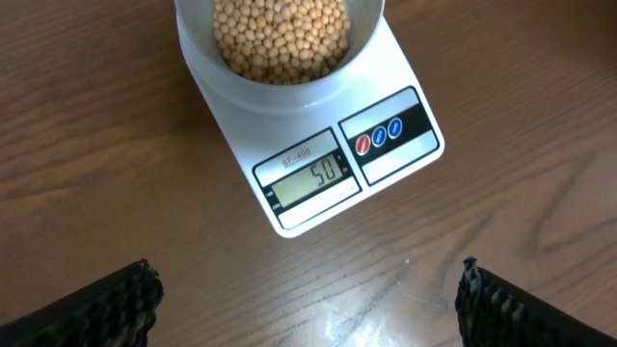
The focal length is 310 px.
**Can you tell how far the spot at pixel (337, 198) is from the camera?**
Somewhere near 9.5 inches.

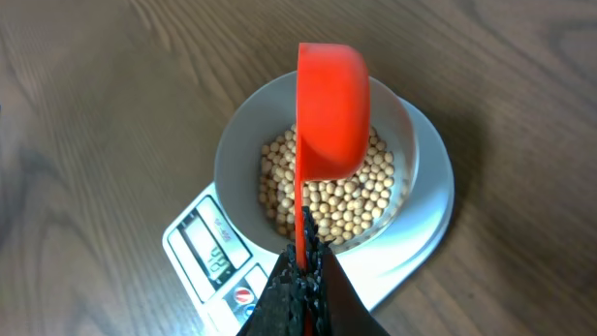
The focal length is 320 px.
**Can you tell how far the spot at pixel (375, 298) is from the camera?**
Somewhere near 7.9 inches.

